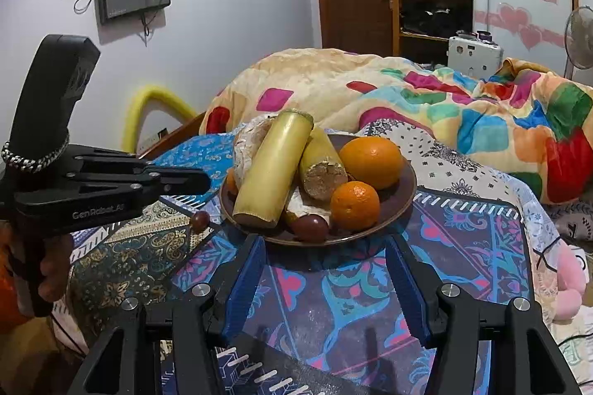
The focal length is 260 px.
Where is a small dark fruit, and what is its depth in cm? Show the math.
Pixel: (311, 228)
Edge pixels: (309, 214), (309, 242)
Size in pixels = 242 - 214 = 28 px
True size ≈ 1.9 cm
Depth = focal length × true size / size in pixels = 260 × 1.9 / 28 = 17.6 cm
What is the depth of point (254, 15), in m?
1.647
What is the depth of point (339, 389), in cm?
10.6
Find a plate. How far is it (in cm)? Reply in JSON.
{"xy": [396, 197], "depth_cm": 22.4}
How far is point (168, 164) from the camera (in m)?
0.348
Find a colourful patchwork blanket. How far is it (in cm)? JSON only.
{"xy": [527, 132], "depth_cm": 40.9}
